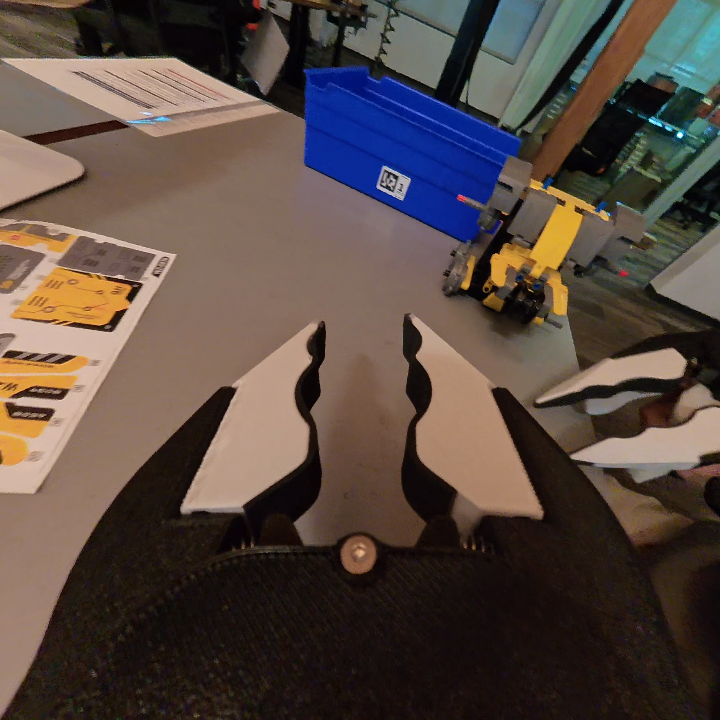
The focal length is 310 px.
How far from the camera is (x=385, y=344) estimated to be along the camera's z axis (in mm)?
270

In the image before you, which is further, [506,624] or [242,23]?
[242,23]

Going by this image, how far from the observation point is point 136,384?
0.622ft

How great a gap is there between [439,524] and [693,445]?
22.3 centimetres

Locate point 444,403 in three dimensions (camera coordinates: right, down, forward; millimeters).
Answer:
(24, 12, 88)

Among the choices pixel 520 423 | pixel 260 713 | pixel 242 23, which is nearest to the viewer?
pixel 260 713

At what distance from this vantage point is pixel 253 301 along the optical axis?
25.7cm

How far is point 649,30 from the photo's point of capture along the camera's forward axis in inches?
68.32

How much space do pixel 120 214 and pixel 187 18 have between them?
203.3 centimetres

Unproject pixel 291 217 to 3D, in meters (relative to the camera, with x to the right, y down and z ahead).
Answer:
(-0.077, -0.160, 0.352)

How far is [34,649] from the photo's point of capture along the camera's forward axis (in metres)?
0.119

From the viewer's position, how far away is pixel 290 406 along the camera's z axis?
8.7 cm

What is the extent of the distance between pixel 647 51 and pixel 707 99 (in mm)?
1083

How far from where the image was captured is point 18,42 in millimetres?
2038

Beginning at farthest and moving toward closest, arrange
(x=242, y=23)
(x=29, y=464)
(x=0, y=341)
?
1. (x=242, y=23)
2. (x=0, y=341)
3. (x=29, y=464)

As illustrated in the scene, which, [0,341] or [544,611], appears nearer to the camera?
[544,611]

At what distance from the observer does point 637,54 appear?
1.805m

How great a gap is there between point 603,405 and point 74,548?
13.52 inches

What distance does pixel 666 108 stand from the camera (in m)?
4.343

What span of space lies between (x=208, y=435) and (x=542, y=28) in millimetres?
7444

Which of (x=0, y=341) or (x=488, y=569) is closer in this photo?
(x=488, y=569)

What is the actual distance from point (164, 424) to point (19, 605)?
3.27 inches

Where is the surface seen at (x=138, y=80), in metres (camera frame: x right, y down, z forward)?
(-0.328, -0.415, 0.465)
